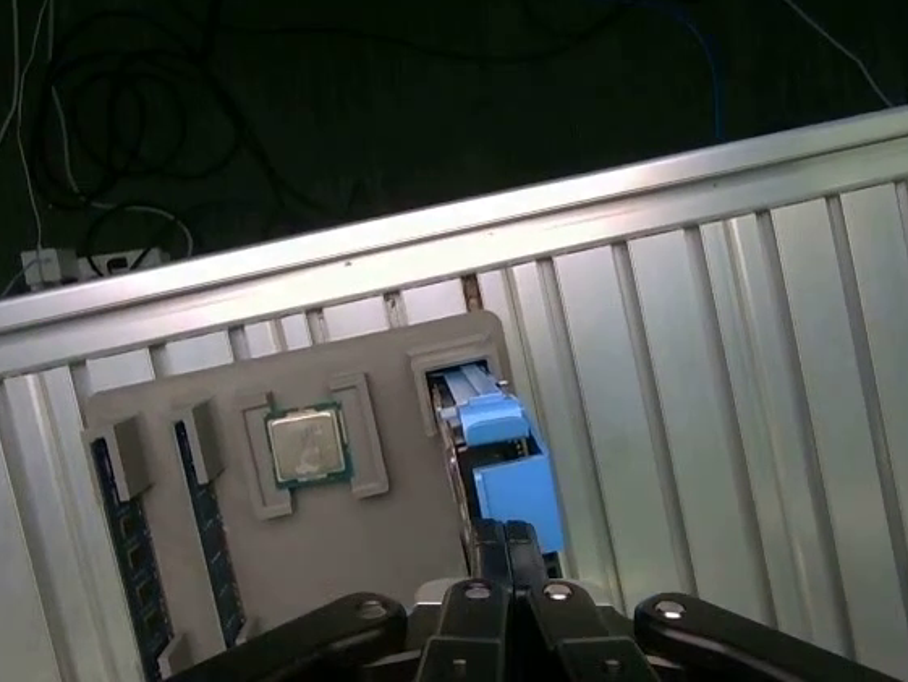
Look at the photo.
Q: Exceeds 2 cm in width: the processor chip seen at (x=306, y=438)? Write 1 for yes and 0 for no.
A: 1
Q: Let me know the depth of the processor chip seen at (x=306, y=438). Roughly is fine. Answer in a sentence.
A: Seen from the camera, the processor chip seen at (x=306, y=438) lies at a depth of 30 cm.
